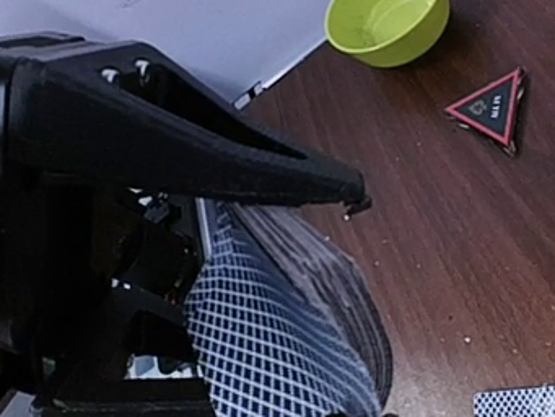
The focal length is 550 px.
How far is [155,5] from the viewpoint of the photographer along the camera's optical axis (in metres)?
0.548

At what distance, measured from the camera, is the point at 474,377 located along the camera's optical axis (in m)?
0.311

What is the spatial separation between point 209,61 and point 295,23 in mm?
107

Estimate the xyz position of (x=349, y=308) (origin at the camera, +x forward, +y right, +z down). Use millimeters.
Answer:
(109, 14, 20)

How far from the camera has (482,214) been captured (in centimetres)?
35.0

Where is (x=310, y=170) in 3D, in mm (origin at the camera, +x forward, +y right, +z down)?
(124, 7, -9)

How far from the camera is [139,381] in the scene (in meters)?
0.143

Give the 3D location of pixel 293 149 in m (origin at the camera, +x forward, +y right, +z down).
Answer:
(0.136, 0.004, -0.015)

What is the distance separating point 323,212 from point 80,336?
1.005 feet

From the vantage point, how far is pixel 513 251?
1.067ft

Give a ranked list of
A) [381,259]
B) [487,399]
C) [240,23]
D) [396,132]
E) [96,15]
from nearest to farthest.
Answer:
[487,399] → [381,259] → [396,132] → [96,15] → [240,23]

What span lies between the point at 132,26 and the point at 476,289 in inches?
17.30

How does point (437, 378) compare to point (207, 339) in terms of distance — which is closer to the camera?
point (207, 339)

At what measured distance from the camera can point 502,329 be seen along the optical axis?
31.2 cm

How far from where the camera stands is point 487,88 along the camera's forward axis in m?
0.381

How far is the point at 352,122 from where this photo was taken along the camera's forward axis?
18.22 inches

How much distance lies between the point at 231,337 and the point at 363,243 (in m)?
0.288

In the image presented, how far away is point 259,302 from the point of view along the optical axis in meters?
0.121

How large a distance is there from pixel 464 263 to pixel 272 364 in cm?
26.2

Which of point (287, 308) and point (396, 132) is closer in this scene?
point (287, 308)

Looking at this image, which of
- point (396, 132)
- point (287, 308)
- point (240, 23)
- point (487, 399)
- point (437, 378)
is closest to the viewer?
point (287, 308)

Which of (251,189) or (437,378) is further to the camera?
(437,378)

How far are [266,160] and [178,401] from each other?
68 millimetres
